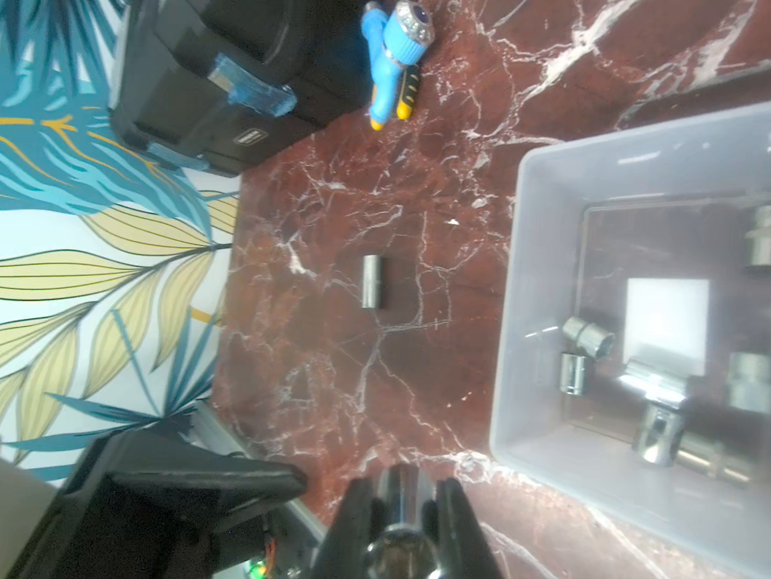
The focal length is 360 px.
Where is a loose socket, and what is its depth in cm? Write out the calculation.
Pixel: (373, 282)
Opposite edges: (370, 308), (372, 255)
Apparent span = √((372 − 370)² + (308 − 255)²) = 53 px
Actual span ≈ 4.7 cm
Distance from the camera = focal length × actual span / apparent span = 360 × 4.7 / 53 = 31.9 cm
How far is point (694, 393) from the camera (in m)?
0.182
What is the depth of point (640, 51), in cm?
21.6
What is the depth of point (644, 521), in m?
0.135
